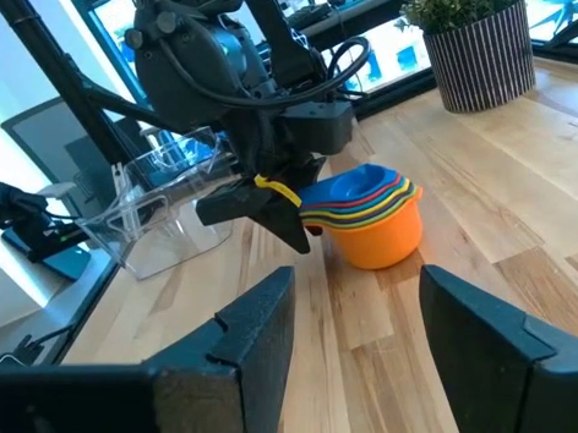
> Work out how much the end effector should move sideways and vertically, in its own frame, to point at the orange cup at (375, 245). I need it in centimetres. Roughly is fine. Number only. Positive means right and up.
3, -9
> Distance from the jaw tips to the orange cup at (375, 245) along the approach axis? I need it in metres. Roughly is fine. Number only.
0.21
